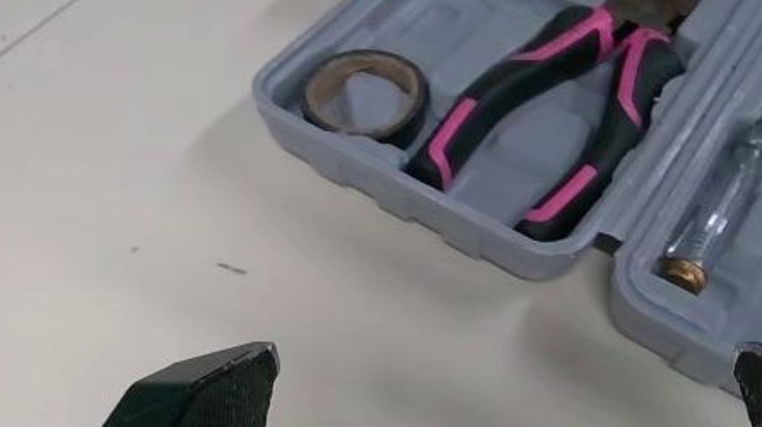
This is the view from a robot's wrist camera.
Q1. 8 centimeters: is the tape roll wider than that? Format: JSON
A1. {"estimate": false}

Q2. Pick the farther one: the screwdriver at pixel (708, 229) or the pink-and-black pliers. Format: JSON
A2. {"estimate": "pink-and-black pliers"}

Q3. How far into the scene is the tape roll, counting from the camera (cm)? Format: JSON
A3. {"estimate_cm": 23.2}

